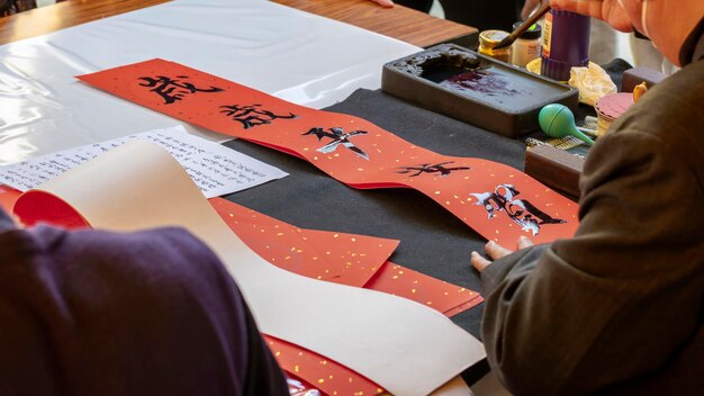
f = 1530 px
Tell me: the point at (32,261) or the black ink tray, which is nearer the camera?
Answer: the point at (32,261)
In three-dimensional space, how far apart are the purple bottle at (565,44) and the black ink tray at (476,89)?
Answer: 0.14 m
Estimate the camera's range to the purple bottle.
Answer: 1.97 m
